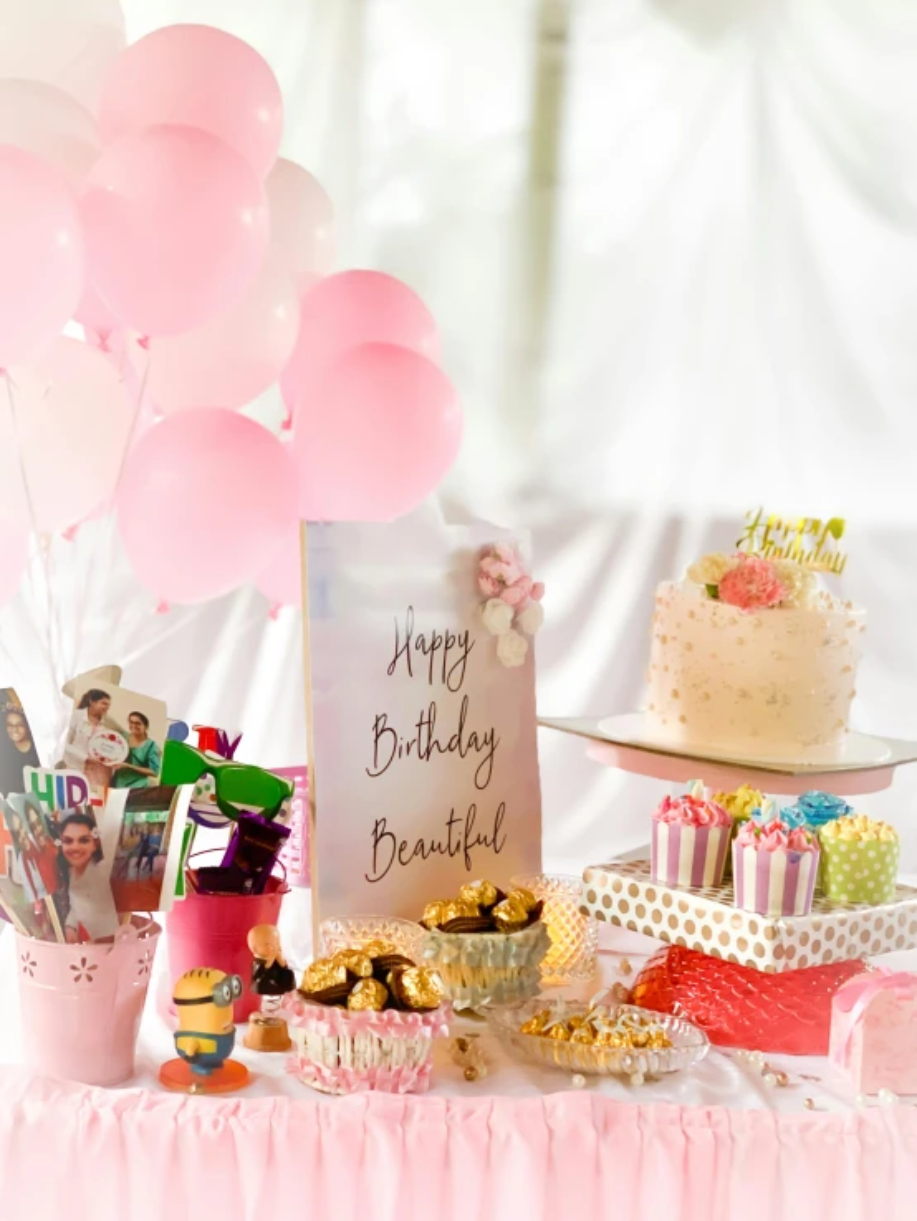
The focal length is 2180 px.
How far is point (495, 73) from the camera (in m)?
2.733
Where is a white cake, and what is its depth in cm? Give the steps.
Location: (753, 670)
Endpoints: (651, 664), (854, 677)
Span in pixels = sqrt((854 - 651)^2 + (677 - 664)^2) = 203 px
Actual span ≈ 17.6 cm
Depth = focal length * actual span / span in pixels = 2180 * 17.6 / 203 = 189.0 cm
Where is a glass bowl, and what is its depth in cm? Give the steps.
Location: (600, 1056)
Endpoints: (492, 1029), (705, 1054)
Span in pixels = sqrt((705 - 492)^2 + (1054 - 1029)^2) = 214 px
Actual span ≈ 14.7 cm
Depth = focal length * actual span / span in pixels = 2180 * 14.7 / 214 = 149.7 cm
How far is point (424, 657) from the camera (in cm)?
176.9
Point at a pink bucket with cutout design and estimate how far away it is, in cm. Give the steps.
Location: (83, 1005)
Endpoints: (62, 1077), (103, 943)
Span in pixels = sqrt((103 - 62)^2 + (1077 - 943)^2) = 140 px
Actual span ≈ 9.3 cm
Depth = focal length * actual span / span in pixels = 2180 * 9.3 / 140 = 144.8 cm
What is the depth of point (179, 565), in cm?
176.2
